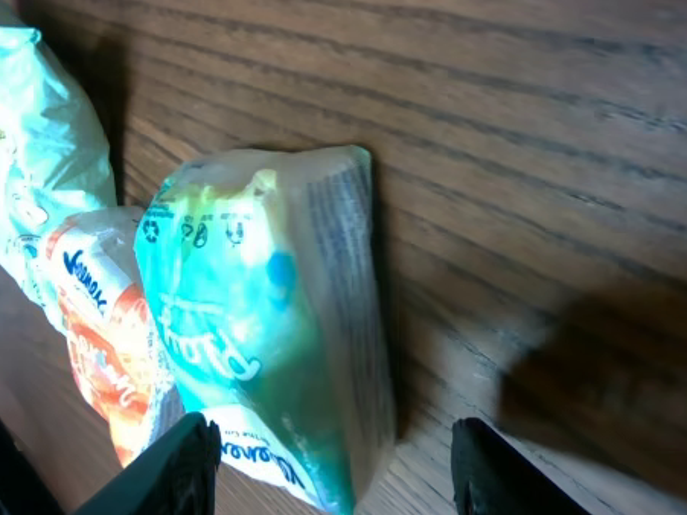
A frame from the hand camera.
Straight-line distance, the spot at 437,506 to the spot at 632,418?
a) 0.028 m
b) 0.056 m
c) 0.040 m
b)
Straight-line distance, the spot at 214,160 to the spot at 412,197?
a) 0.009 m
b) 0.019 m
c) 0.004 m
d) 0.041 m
d)
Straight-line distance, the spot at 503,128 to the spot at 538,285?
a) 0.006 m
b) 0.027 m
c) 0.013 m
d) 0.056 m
b)
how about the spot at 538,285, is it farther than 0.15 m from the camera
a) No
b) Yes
a)
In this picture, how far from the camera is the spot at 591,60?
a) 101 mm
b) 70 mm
b)
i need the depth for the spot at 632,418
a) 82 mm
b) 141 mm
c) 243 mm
a)
